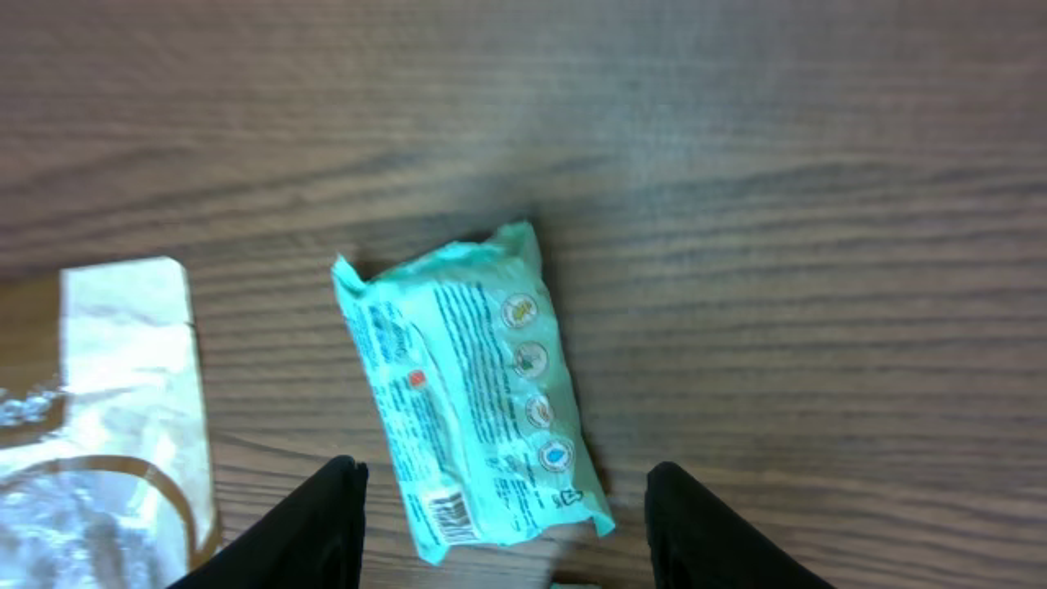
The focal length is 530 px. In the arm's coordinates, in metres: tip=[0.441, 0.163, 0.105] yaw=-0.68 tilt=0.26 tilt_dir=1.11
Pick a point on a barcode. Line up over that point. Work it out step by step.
Barcode: at (449, 509)
Going straight down, the gripper lands at: (534, 349)
Offset right in the image ≈ -0.031 m
Offset up in the image ≈ -0.064 m
Image right, in the arm's axes = (cos(yaw), sin(yaw)) = (cos(-0.68), sin(-0.68)) = (0.778, -0.629)
Image up, in the arm's axes = (-sin(yaw), cos(yaw)) = (0.629, 0.778)
Move = offset right × image right + offset up × image up = -0.031 × (0.778, -0.629) + (-0.064) × (0.629, 0.778) = (-0.064, -0.030) m
Goal = tip + move = (0.441, 0.163) + (-0.064, -0.030) = (0.377, 0.133) m
Distance to move = √((-0.064)² + (-0.030)²) = 0.071 m
Lined up before the move (within 0.02 m)? 0.071 ≥ 0.02, so no
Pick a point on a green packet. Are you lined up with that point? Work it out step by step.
Green packet: at (452, 318)
Going straight down, the gripper lands at: (534, 349)
Offset right in the image ≈ -0.028 m
Offset up in the image ≈ 0.011 m
Image right, in the arm's axes = (cos(yaw), sin(yaw)) = (cos(-0.68), sin(-0.68)) = (0.778, -0.629)
Image up, in the arm's axes = (-sin(yaw), cos(yaw)) = (0.629, 0.778)
Move = offset right × image right + offset up × image up = -0.028 × (0.778, -0.629) + 0.011 × (0.629, 0.778) = (-0.015, 0.026) m
Goal = tip + move = (0.441, 0.163) + (-0.015, 0.026) = (0.426, 0.189) m
Distance to move = √((-0.015)² + 0.026²) = 0.030 m
Lined up (within 0.02 m)? 0.030 ≥ 0.02, so no
